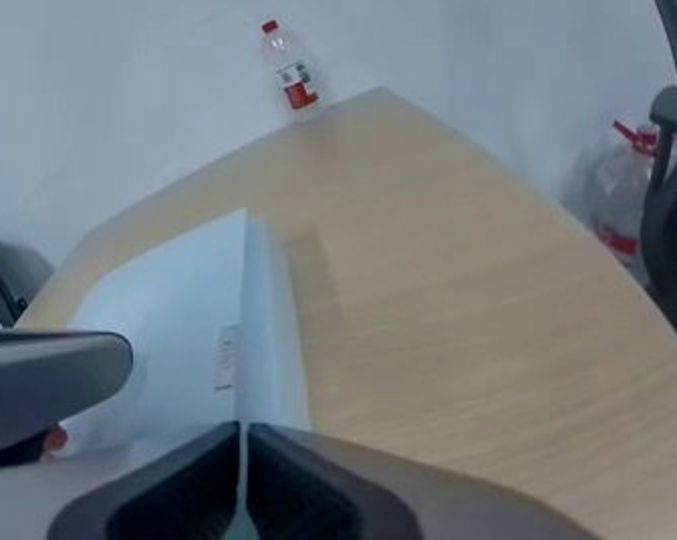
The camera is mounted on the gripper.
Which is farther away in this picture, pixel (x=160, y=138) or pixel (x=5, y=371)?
pixel (x=160, y=138)
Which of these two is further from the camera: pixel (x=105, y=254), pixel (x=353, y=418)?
pixel (x=105, y=254)
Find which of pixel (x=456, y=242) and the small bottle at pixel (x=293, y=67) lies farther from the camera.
small bottle at pixel (x=293, y=67)
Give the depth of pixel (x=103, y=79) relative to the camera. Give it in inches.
20.2
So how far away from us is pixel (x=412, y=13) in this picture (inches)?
22.4
